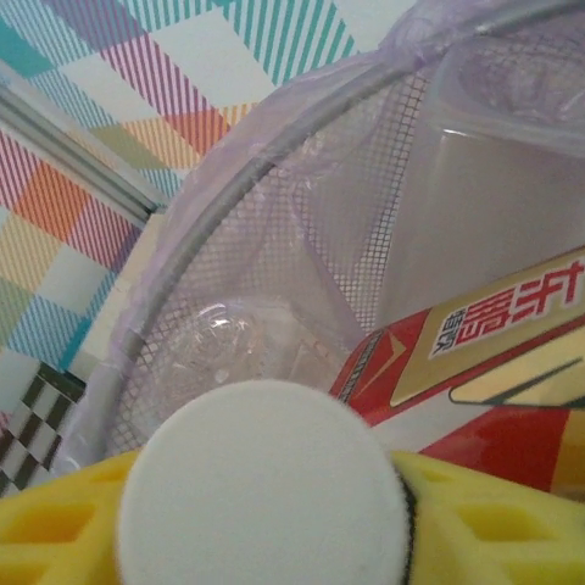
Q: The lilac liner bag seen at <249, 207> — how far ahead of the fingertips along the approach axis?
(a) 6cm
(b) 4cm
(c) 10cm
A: (c)
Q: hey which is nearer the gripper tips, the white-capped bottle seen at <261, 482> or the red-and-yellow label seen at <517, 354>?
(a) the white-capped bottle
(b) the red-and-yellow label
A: (a)
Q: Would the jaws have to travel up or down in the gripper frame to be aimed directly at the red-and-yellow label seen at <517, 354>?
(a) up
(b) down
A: (a)
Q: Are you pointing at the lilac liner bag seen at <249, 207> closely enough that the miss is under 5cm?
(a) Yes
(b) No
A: (a)
